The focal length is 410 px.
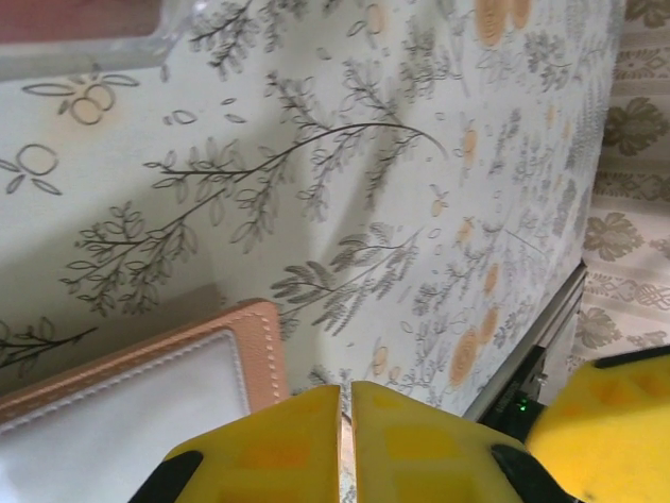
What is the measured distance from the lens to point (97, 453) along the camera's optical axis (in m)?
0.082

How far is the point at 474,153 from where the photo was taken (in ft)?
0.712

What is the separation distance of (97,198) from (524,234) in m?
0.301

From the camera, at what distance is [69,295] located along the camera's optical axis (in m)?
0.084

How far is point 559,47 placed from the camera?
0.289 metres

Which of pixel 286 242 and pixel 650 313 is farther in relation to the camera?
pixel 650 313

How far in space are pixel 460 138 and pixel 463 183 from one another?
0.024 m

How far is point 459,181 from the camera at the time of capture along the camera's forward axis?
0.691 ft

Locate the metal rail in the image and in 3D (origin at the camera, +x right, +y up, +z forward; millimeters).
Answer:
(527, 346), at (185, -91, 394)

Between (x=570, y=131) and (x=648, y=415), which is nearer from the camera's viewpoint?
(x=648, y=415)

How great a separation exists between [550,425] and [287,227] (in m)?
0.093

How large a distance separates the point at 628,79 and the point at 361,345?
523 millimetres

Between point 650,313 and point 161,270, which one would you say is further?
point 650,313

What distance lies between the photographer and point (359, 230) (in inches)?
6.08

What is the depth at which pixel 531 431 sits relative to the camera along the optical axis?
0.372ft

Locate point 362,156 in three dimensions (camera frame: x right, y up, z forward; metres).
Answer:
(0.010, 0.033, 0.146)

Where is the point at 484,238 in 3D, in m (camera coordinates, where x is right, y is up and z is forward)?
(0.092, 0.008, 0.253)

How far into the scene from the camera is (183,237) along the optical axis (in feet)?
0.330
